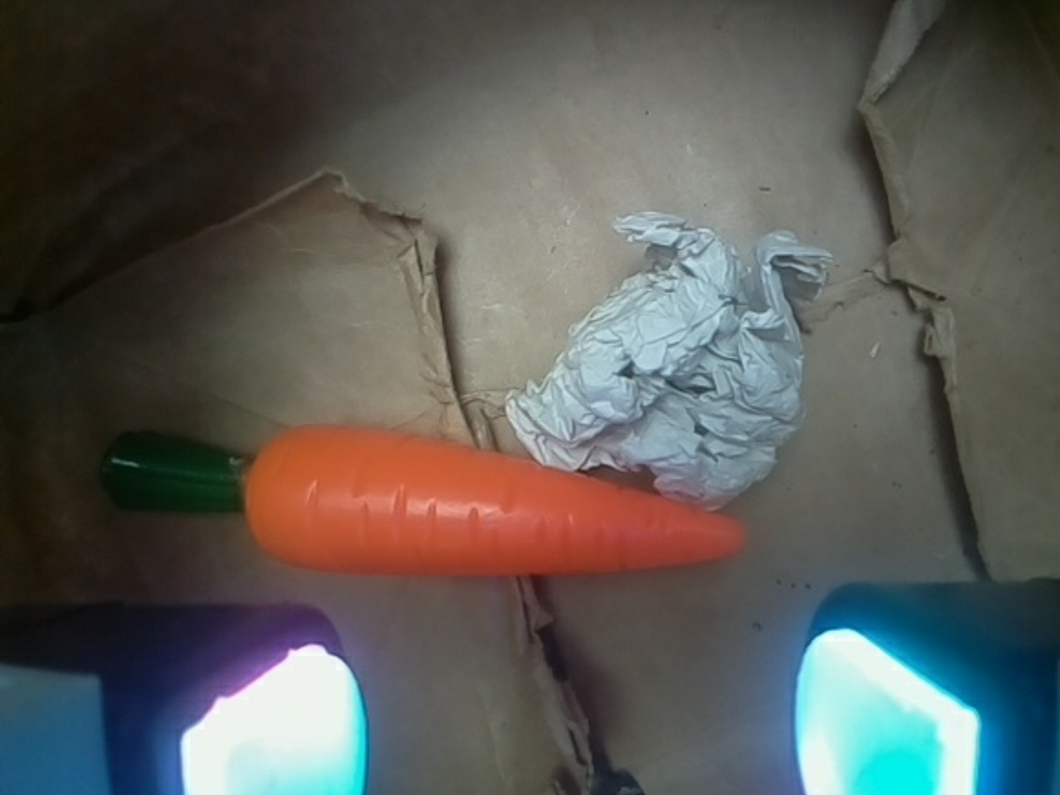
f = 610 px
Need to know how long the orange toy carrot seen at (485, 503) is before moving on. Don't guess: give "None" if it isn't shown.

about 5.0 inches

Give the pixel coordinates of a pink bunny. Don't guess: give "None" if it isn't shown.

None

